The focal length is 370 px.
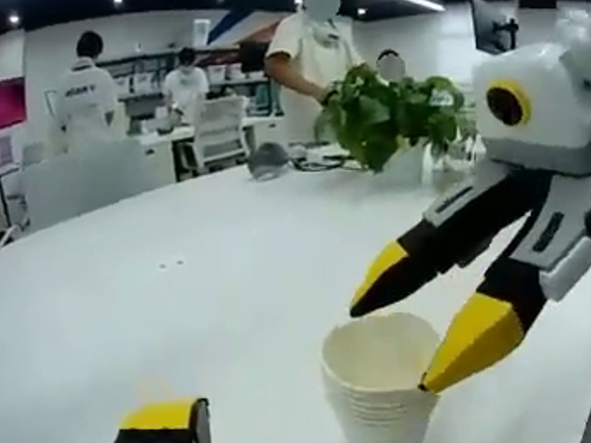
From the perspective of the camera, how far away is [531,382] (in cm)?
26.1

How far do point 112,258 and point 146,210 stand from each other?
0.987 feet

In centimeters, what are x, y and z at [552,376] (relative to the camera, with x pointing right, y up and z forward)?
(23.4, -15.3, 25.8)

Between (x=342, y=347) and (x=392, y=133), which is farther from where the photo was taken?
(x=392, y=133)

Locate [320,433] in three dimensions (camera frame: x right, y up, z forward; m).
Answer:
(0.010, -0.175, 0.267)

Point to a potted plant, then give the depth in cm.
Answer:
(390, 114), 76.8 cm

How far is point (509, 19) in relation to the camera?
1.798m

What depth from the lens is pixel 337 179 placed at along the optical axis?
3.330 ft

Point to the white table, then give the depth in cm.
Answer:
(170, 282), 54.7 cm

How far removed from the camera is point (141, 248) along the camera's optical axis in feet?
2.281

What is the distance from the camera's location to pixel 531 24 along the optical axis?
4201mm

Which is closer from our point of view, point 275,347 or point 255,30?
point 275,347

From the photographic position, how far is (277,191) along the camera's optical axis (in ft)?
3.114

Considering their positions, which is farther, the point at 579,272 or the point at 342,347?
the point at 342,347

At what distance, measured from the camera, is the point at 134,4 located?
430.6 centimetres

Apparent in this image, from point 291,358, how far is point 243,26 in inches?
250.60

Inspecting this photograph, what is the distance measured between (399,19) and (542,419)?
273.25 inches

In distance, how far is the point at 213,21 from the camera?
5.319m

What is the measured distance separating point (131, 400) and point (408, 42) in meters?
6.741
